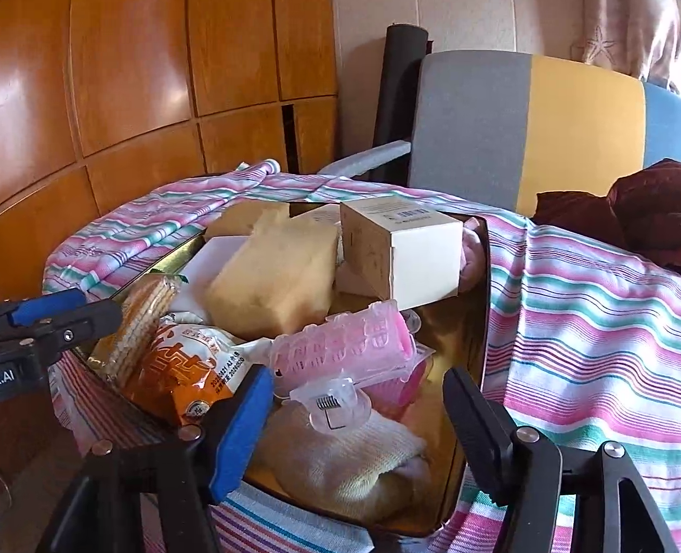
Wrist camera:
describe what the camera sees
Black and blue gripper jaws are in front of a gold container holding a small carton, a fuzzy tan block, an orange snack bag, pink rollers and a cream knitted item, with a chair and wood panelling behind.
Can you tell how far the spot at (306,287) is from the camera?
18.7cm
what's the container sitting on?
It's on a striped cloth in pink, green and white.
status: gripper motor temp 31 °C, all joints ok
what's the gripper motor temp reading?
31 °C
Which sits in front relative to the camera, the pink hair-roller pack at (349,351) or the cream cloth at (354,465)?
The cream cloth
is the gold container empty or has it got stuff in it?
It has a pile of items in it.
